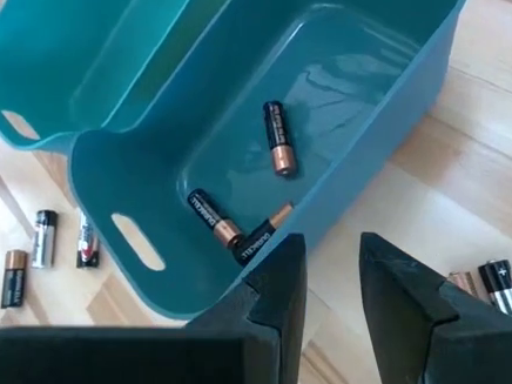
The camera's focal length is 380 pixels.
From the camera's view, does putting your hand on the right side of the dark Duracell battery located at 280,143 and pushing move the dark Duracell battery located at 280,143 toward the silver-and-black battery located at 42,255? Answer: Yes
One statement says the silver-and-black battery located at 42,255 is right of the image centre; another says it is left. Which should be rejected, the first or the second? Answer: The first
